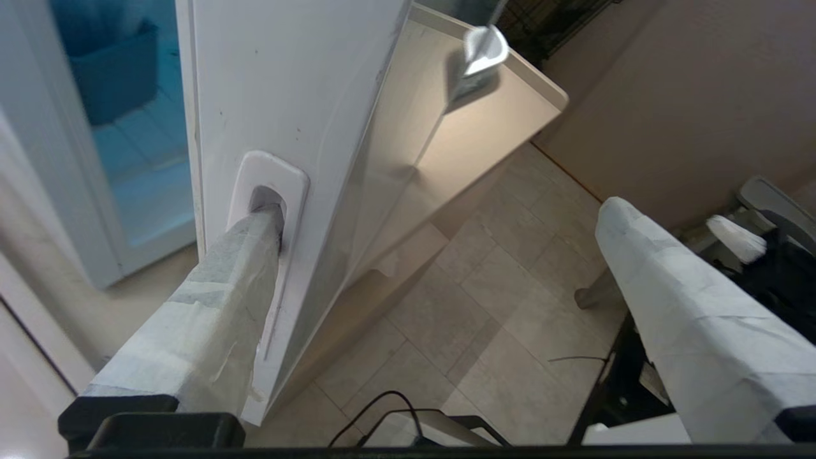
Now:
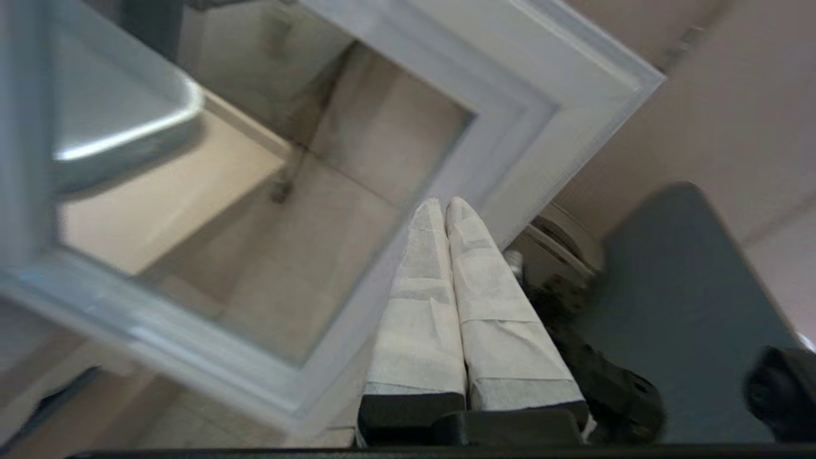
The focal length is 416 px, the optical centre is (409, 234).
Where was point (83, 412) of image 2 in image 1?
[351, 301]
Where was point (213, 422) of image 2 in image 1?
[411, 343]
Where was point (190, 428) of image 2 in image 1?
[395, 343]
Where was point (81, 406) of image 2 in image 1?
[350, 297]
